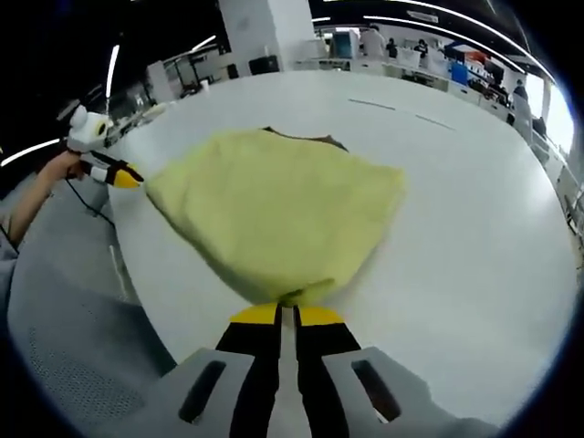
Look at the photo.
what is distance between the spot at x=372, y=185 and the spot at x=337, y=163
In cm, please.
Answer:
5.4 centimetres.
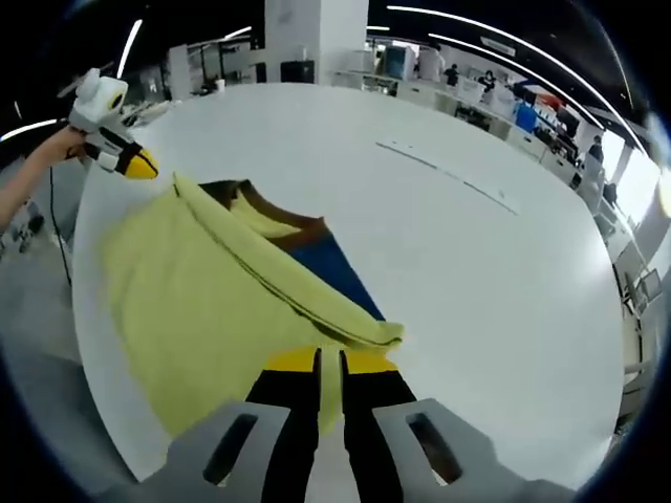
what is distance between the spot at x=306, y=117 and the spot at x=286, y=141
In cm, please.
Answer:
16.9 centimetres.
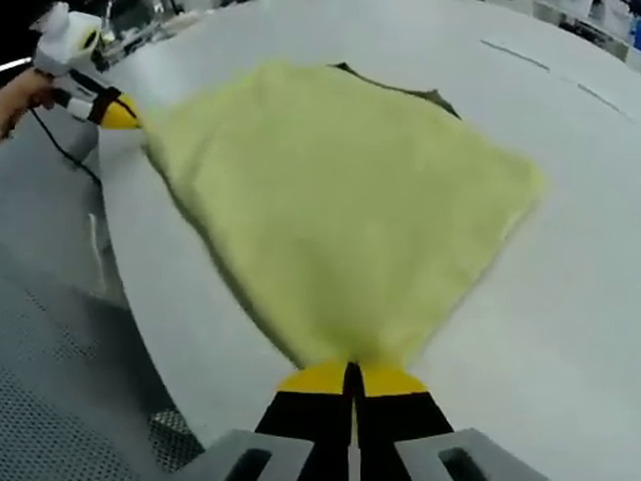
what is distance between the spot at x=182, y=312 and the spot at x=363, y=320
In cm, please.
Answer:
10.7 centimetres.
